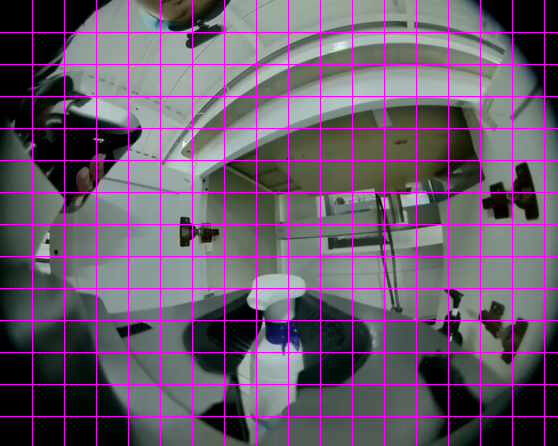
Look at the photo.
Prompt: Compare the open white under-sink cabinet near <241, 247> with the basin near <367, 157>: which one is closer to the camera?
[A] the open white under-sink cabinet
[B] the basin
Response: B

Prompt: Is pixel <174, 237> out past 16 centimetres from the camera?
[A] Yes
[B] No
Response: A

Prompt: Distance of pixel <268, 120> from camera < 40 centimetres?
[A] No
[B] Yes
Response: B

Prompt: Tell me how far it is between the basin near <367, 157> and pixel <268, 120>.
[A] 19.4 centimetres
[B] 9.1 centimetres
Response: A

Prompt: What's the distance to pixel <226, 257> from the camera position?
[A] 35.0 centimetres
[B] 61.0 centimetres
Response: A

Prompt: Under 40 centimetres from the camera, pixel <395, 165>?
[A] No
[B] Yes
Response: B

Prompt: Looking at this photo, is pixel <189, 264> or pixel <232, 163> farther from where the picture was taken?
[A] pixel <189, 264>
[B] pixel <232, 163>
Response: B

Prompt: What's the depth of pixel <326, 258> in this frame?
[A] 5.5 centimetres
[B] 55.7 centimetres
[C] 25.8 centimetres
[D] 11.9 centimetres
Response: B

